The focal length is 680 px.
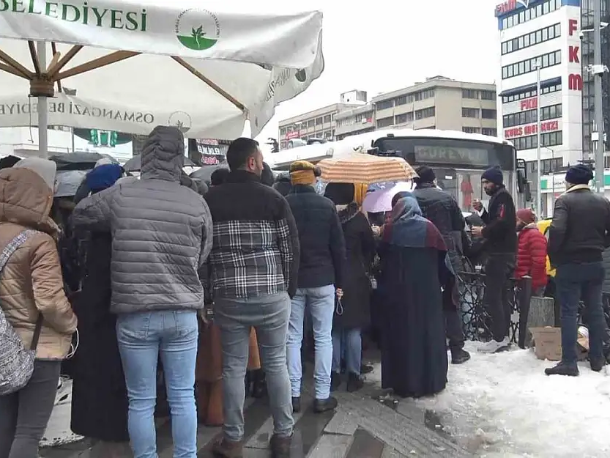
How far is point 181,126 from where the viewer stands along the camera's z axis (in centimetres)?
699

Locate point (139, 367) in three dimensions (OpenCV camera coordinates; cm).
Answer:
(-88, 74, 368)

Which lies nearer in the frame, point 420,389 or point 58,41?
point 58,41

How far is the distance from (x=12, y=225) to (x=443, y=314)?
383 centimetres

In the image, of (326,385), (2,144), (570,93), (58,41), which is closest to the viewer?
(58,41)

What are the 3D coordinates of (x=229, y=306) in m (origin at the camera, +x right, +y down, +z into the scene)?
(-0.46, 0.48, 4.20)

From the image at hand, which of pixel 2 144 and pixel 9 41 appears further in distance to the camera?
pixel 2 144

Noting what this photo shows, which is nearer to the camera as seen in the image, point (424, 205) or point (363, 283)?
point (363, 283)

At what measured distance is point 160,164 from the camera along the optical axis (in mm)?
3741

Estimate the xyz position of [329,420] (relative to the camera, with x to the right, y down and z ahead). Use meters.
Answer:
(0.19, 1.50, 5.32)

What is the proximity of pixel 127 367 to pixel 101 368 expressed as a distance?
0.17 meters

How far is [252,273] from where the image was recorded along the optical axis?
13.8 feet

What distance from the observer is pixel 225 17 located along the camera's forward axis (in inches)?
145

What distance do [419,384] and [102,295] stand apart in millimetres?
3202

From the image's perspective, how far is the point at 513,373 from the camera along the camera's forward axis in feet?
22.1

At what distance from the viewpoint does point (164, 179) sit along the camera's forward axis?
12.3 feet

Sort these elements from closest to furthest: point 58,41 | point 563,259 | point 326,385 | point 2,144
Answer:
point 58,41
point 326,385
point 563,259
point 2,144

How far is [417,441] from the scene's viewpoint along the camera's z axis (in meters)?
5.04

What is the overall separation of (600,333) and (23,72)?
5.81 m

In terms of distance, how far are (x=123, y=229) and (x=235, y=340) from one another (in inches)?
43.1

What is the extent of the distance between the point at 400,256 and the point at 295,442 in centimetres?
188

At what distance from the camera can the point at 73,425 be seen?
385cm

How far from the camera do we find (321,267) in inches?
204
